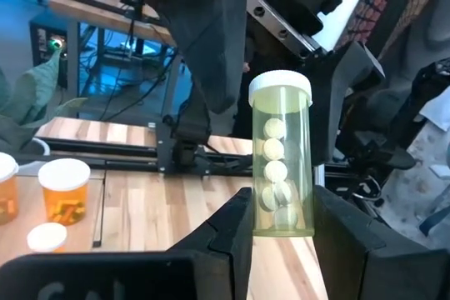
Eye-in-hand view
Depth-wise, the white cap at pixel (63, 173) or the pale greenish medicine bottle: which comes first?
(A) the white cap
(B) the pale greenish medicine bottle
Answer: B
